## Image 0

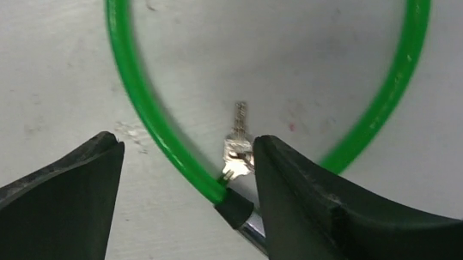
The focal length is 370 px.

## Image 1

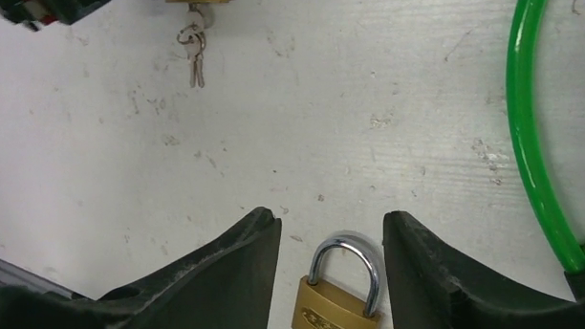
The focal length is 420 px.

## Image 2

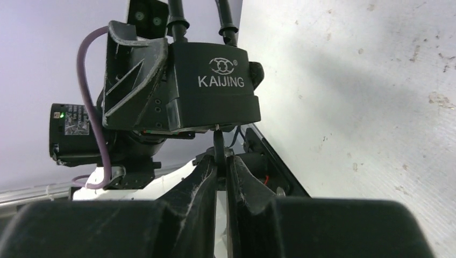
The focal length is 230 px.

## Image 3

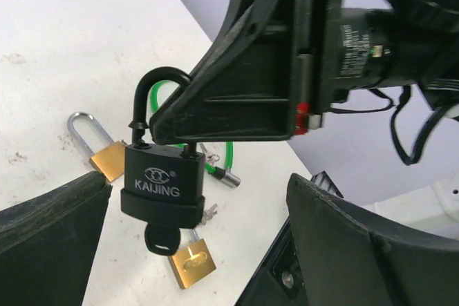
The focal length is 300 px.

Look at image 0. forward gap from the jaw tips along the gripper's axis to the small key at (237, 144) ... 1.9 inches
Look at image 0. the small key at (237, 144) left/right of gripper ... right
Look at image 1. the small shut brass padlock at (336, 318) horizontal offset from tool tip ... right 0.1 inches
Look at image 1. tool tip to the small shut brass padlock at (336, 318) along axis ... 1.1 inches
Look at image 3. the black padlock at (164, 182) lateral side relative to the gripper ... left
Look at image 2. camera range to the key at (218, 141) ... 5.3 inches
